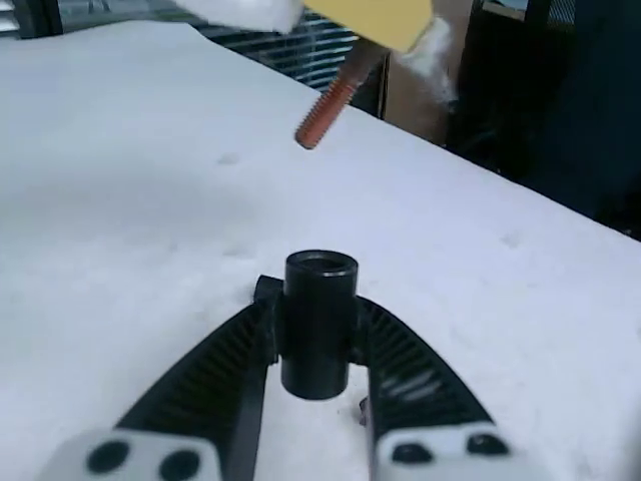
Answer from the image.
the black sleeve at pixel [319, 321] vs pixel [133, 427] nearer camera:
Pixel [133, 427].
measured depth of pixel [554, 237]:
37.8 cm.
pixel [482, 234] camera range:
36.3 cm.
true distance the black sleeve at pixel [319, 321] to pixel [482, 234]:
27.3 cm.
farther target (pixel [616, 400], pixel [219, 433]):
Pixel [616, 400].
